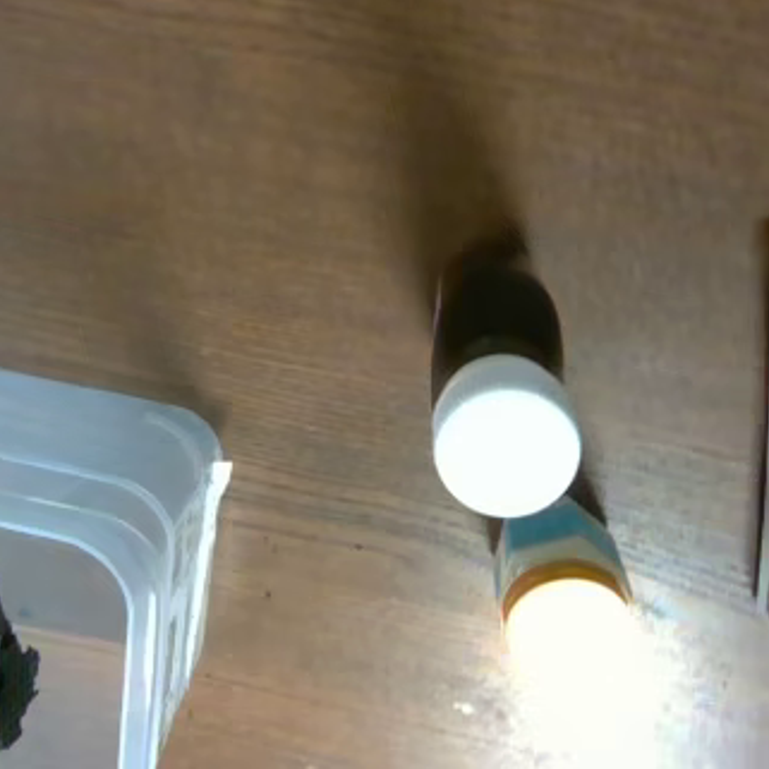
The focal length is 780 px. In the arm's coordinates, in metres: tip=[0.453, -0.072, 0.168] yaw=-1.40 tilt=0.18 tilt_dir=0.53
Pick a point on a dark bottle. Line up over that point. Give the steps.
Dark bottle: at (506, 422)
Where the gripper would land: (414, 302)
Gap right in the image ≈ 0.022 m
Gap up in the image ≈ 0.001 m
Image right, in the arm's axes = (cos(yaw), sin(yaw)) = (cos(-1.40), sin(-1.40)) = (0.170, -0.985)
Image up, in the arm's axes = (-sin(yaw), cos(yaw)) = (0.985, 0.170)
Move = gap right × image right + gap up × image up = 0.022 × (0.170, -0.985) + 0.001 × (0.985, 0.170) = (0.005, -0.021) m
New position = tip + move = (0.453, -0.072) + (0.005, -0.021) = (0.458, -0.093) m
Distance to move = √(0.005² + (-0.021)²) = 0.022 m
Lined up before moving (within 0.02 m)? 0.022 ≥ 0.02, so no
